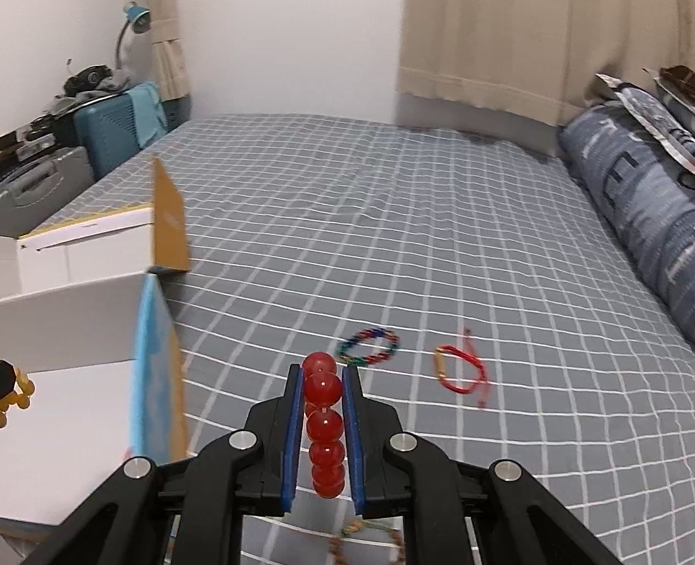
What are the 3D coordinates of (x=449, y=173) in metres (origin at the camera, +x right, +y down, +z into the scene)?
(0.281, -0.299, 0.875)

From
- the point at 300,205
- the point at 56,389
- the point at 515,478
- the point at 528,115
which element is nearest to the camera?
the point at 515,478

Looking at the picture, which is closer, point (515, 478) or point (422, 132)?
point (515, 478)

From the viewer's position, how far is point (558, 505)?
0.052m

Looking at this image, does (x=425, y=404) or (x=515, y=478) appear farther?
(x=425, y=404)

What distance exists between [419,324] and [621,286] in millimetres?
487

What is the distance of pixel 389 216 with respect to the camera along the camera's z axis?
68.3cm

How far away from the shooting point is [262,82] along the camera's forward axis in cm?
109.2

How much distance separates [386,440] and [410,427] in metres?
0.257

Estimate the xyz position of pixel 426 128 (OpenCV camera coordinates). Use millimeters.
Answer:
(277, -527, 1070)

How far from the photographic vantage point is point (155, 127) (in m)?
1.058

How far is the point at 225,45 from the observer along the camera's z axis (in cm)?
100.7

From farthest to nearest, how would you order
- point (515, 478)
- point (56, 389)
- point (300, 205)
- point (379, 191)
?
point (379, 191) > point (300, 205) > point (56, 389) > point (515, 478)

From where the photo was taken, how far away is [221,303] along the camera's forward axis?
0.439 m

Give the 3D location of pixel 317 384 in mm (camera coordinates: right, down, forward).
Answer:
(-11, 36, 118)

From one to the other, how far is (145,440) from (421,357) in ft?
0.991

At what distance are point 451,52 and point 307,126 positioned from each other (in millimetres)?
538

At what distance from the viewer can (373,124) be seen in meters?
1.087

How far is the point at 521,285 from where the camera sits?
1.713 feet

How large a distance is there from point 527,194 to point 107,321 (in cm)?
95.5

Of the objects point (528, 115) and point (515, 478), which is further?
point (528, 115)

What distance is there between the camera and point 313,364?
0.417ft

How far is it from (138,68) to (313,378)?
154.7 centimetres
